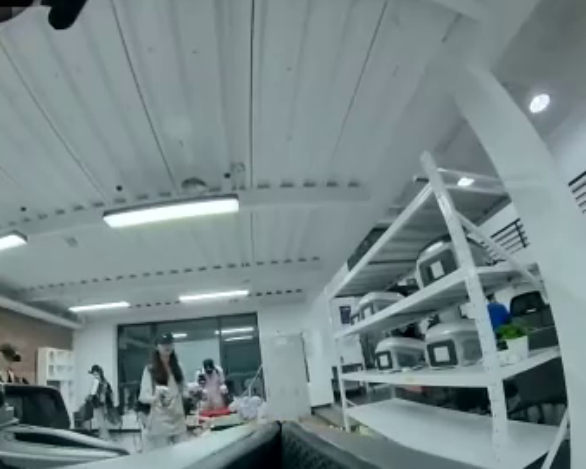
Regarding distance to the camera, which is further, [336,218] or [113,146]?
[336,218]

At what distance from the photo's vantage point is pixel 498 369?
72.8 centimetres

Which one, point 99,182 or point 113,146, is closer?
point 113,146

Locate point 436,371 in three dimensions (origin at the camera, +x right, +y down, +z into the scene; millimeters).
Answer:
(820, 729, 1224)

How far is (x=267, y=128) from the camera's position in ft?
6.783

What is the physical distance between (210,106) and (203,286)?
335.3cm

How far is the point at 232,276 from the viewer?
4.292m

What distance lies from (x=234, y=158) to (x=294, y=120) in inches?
24.15

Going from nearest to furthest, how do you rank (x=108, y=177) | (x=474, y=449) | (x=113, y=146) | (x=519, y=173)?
(x=474, y=449) → (x=519, y=173) → (x=113, y=146) → (x=108, y=177)

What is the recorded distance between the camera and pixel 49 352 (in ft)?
12.422

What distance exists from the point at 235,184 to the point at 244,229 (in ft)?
2.824

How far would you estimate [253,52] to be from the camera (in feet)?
5.018

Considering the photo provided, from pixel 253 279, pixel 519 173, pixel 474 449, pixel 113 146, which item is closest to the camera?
pixel 474 449

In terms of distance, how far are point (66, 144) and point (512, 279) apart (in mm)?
3158

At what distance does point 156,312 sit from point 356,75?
198.32 inches

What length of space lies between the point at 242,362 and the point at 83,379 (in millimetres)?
3572

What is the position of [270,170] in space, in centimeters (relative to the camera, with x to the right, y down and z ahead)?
(-20.7, -60.1, 248.3)

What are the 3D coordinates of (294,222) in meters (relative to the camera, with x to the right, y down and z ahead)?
(0.022, -0.156, 3.351)

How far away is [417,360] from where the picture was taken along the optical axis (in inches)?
63.48

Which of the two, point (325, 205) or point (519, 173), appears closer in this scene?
point (519, 173)

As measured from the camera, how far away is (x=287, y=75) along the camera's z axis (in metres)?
1.698

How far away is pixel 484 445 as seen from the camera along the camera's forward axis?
0.860 meters

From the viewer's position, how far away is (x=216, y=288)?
4.525 m
